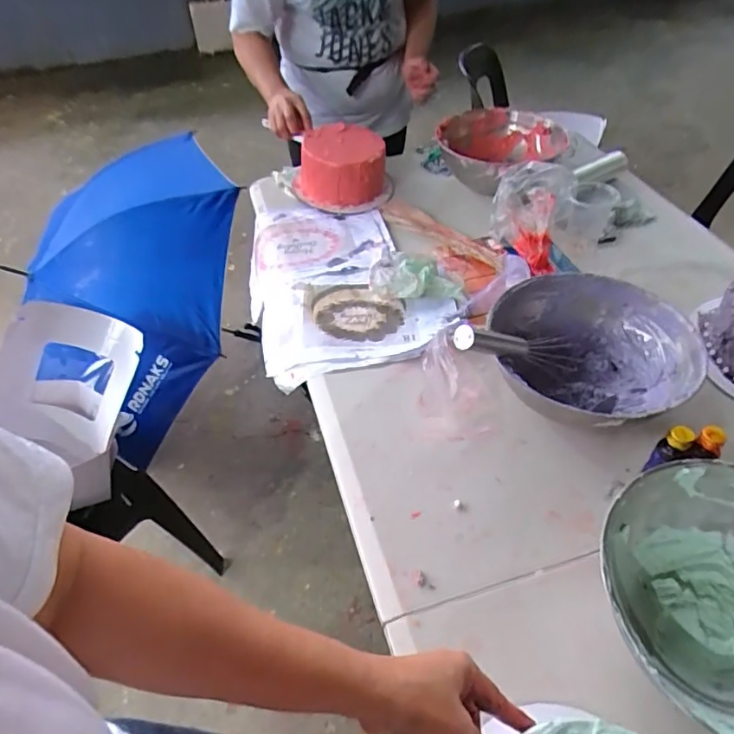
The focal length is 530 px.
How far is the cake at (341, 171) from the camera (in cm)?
105.0
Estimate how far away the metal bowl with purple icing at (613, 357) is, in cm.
68.3
